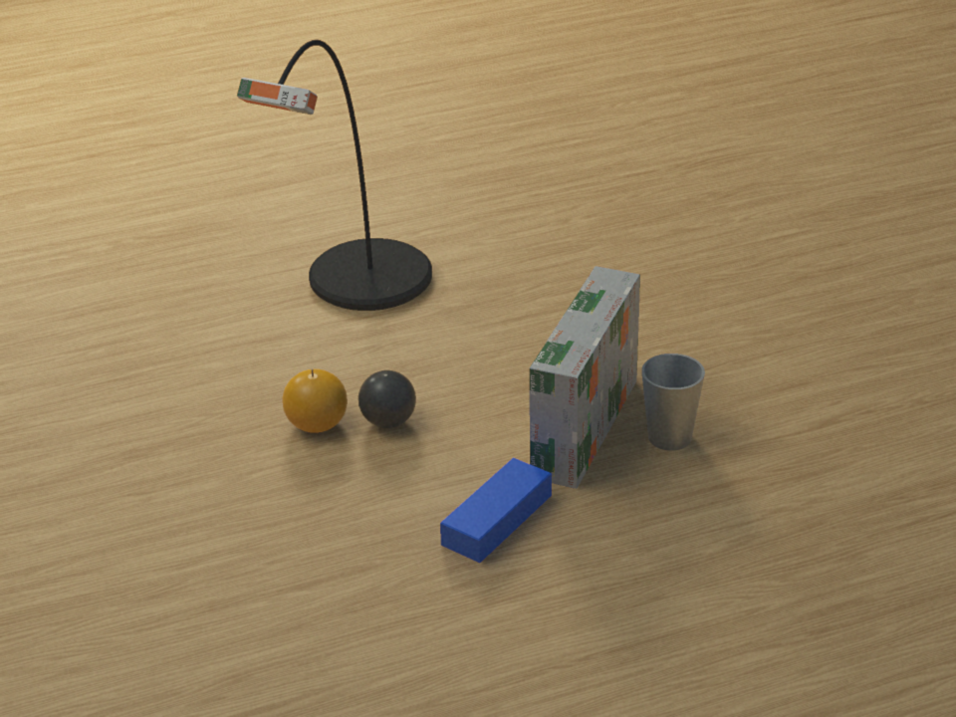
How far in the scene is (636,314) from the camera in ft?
7.137

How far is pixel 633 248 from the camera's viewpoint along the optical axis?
8.217 feet

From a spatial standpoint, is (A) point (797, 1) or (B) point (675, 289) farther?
(A) point (797, 1)

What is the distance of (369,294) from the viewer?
7.838 ft

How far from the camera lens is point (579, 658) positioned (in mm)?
1844

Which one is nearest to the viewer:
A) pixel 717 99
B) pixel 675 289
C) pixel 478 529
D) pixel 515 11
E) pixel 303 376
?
pixel 478 529

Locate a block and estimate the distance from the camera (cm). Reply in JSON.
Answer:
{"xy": [496, 510], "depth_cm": 198.8}

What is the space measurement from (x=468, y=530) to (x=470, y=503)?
0.046 meters

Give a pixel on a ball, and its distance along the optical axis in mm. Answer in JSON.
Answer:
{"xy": [386, 398], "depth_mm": 2129}

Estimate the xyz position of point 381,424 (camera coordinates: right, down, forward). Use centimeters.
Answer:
(-11.5, 7.9, 214.8)

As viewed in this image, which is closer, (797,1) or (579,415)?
(579,415)

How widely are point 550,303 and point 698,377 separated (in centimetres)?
34.4

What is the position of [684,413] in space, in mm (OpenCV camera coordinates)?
(240, 64, 2090)

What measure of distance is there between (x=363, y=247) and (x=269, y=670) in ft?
2.637

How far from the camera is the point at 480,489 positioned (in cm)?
201.9

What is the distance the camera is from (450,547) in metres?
1.984

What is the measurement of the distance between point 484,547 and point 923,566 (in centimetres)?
47.6

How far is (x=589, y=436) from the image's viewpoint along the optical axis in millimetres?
2076

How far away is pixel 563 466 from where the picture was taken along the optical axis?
2.059m
